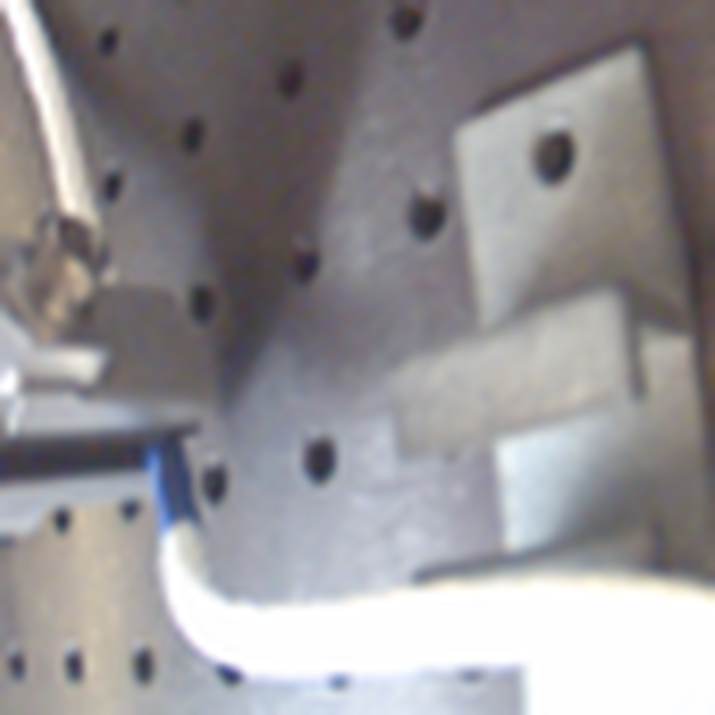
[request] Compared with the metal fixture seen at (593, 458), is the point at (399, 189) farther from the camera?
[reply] yep
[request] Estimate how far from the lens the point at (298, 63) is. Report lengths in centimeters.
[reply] 14.9
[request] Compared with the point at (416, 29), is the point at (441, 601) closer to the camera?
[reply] yep
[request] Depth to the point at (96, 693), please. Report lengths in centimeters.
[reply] 17.7
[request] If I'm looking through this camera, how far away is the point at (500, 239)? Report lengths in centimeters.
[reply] 11.9
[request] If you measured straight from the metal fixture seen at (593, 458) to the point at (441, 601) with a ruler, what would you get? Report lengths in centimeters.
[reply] 3.0
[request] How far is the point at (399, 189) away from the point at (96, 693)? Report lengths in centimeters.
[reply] 10.5
